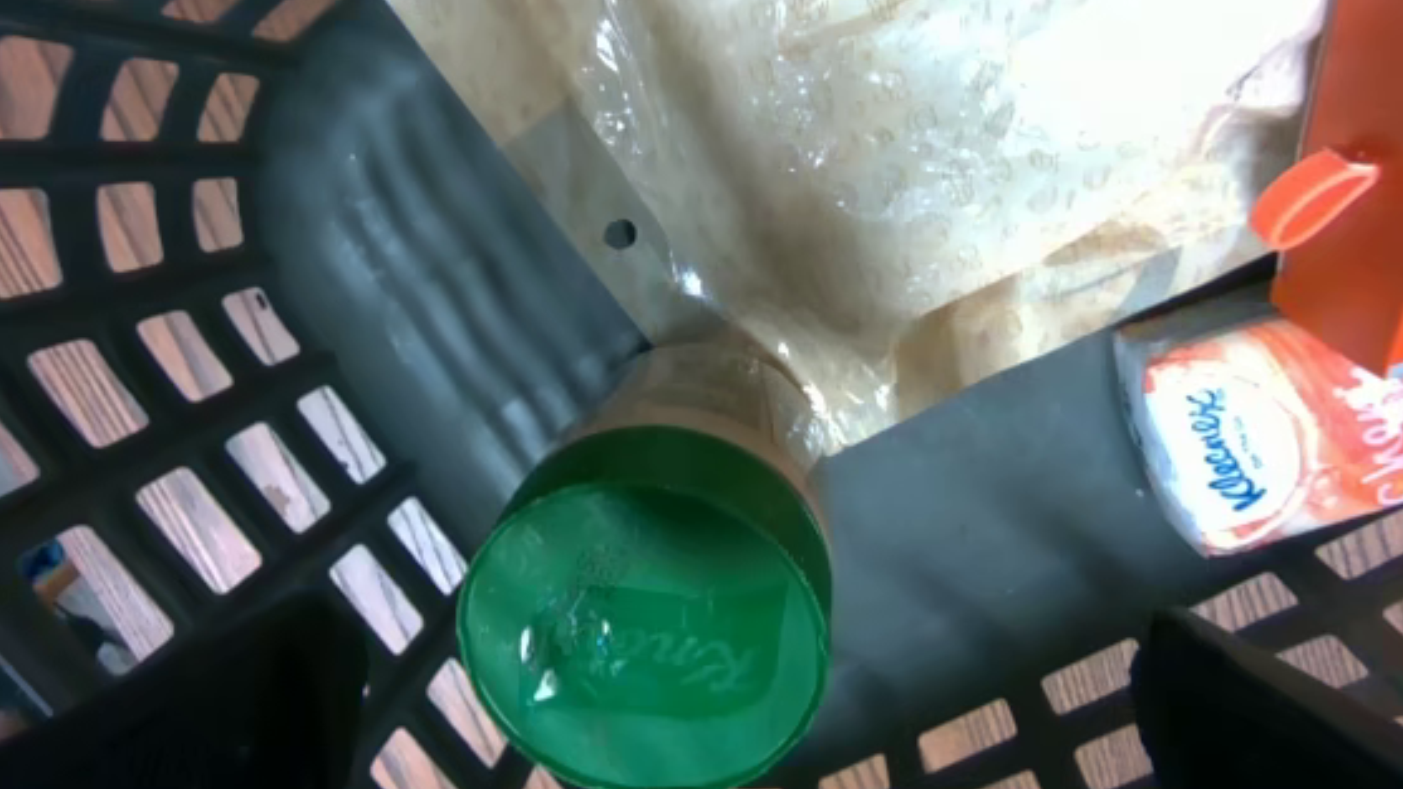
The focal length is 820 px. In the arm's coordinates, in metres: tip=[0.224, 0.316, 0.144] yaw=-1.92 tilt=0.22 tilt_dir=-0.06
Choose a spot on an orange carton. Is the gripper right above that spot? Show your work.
Orange carton: at (1401, 215)
Going straight down, the gripper lands at: (754, 490)
Error right in the image ~ 0.107 m
Error up in the image ~ 0.048 m
Image right, in the arm's axes = (cos(yaw), sin(yaw)) = (cos(-1.92), sin(-1.92)) = (-0.342, -0.940)
Image up, in the arm's axes = (-sin(yaw), cos(yaw)) = (0.940, -0.342)
Move = error right * image right + error up * image up = 0.107 * (-0.342, -0.940) + 0.048 * (0.940, -0.342) = (0.009, -0.117) m
Goal = tip + move = (0.224, 0.316) + (0.009, -0.117) = (0.233, 0.199) m
Distance to move = sqrt(0.009**2 + (-0.117)**2) = 0.117 m
Lined up (within 0.02 m)? 0.117 >= 0.02, so no
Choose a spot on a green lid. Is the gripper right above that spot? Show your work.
Green lid: at (646, 588)
Going straight down, the gripper lands at: (754, 490)
Error right in the image ~ -0.018 m
Error up in the image ~ -0.016 m
Image right, in the arm's axes = (cos(yaw), sin(yaw)) = (cos(-1.92), sin(-1.92)) = (-0.342, -0.940)
Image up, in the arm's axes = (-sin(yaw), cos(yaw)) = (0.940, -0.342)
Move = error right * image right + error up * image up = -0.018 * (-0.342, -0.940) + (-0.016) * (0.940, -0.342) = (-0.009, 0.022) m
Goal = tip + move = (0.224, 0.316) + (-0.009, 0.022) = (0.215, 0.338) m
Distance to move = sqrt((-0.009)**2 + 0.022**2) = 0.024 m
Lined up (within 0.02 m)? 0.024 >= 0.02, so no
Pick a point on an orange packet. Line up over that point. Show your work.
Orange packet: at (1295, 442)
Going straight down, the gripper lands at: (754, 490)
Error right in the image ~ 0.114 m
Error up in the image ~ -0.003 m
Image right, in the arm's axes = (cos(yaw), sin(yaw)) = (cos(-1.92), sin(-1.92)) = (-0.342, -0.940)
Image up, in the arm's axes = (-sin(yaw), cos(yaw)) = (0.940, -0.342)
Move = error right * image right + error up * image up = 0.114 * (-0.342, -0.940) + (-0.003) * (0.940, -0.342) = (-0.042, -0.106) m
Goal = tip + move = (0.224, 0.316) + (-0.042, -0.106) = (0.182, 0.210) m
Distance to move = sqrt((-0.042)**2 + (-0.106)**2) = 0.114 m
Lined up before the move (within 0.02 m)? 0.114 >= 0.02, so no
